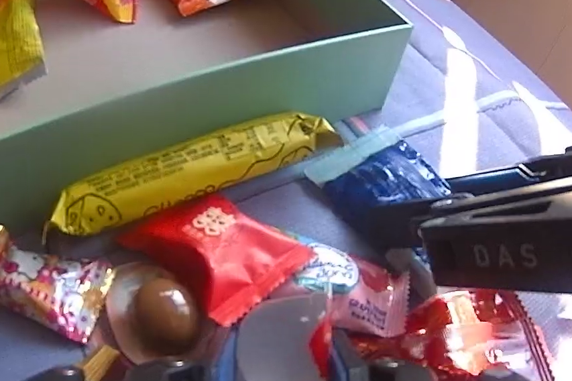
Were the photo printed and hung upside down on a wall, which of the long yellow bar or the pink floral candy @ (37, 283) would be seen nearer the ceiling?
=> the pink floral candy
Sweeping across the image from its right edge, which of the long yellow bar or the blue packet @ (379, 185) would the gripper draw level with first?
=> the blue packet
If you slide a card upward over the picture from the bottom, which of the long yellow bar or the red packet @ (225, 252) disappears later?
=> the long yellow bar
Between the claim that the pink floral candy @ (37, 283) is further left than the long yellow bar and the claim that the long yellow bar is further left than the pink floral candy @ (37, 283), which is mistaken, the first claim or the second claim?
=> the second claim
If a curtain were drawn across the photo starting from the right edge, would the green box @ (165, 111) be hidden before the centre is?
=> no
